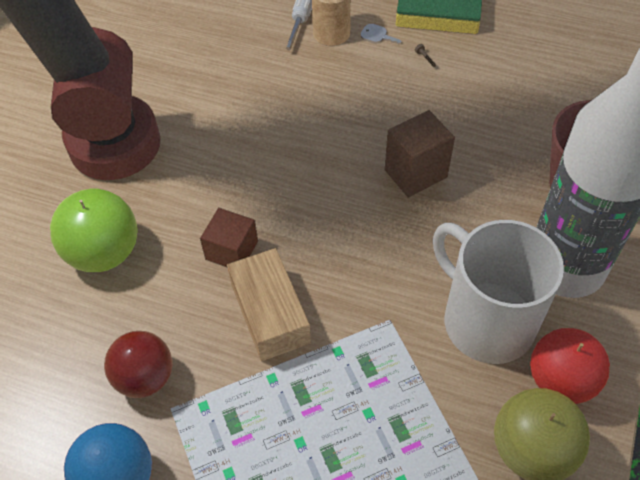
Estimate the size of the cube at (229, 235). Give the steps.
Real size ≈ 5.1 cm
Opposite edges: (220, 264), (237, 214)
Size in pixels = √((237 - 220)² + (264 - 214)²) = 53 px
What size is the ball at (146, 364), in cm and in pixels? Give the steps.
Real size ≈ 5.4 cm
Opposite edges: (104, 364), (171, 364)
Size in pixels = 171 - 104 = 67 px
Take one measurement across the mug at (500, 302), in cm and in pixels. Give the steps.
Real size ≈ 12.8 cm
Opposite edges: (496, 220), (504, 362)
Size in pixels = √((504 - 496)² + (362 - 220)²) = 142 px
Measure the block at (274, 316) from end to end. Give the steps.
Real size ≈ 9.2 cm
Opposite edges: (251, 256), (288, 351)
Size in pixels = √((288 - 251)² + (351 - 256)²) = 102 px
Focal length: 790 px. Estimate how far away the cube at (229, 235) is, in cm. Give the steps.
Distance from the camera = focal length × real size / size in pixels = 790 × 5.1 / 53 = 76.0 cm
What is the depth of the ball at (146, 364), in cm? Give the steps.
Distance from the camera = focal length × real size / size in pixels = 790 × 5.4 / 67 = 63.7 cm
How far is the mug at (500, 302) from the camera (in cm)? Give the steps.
Distance from the camera = focal length × real size / size in pixels = 790 × 12.8 / 142 = 71.2 cm
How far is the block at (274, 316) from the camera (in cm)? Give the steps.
Distance from the camera = focal length × real size / size in pixels = 790 × 9.2 / 102 = 71.3 cm
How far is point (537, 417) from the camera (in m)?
0.602
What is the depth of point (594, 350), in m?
0.642
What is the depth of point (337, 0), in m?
0.872
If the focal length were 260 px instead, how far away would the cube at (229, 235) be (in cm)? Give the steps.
Distance from the camera = focal length × real size / size in pixels = 260 × 5.1 / 53 = 25.0 cm
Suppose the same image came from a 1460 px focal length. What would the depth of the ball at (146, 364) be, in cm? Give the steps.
Distance from the camera = focal length × real size / size in pixels = 1460 × 5.4 / 67 = 117.7 cm
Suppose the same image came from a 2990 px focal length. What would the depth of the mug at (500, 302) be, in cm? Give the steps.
Distance from the camera = focal length × real size / size in pixels = 2990 × 12.8 / 142 = 269.5 cm
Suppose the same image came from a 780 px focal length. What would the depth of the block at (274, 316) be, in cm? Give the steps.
Distance from the camera = focal length × real size / size in pixels = 780 × 9.2 / 102 = 70.4 cm
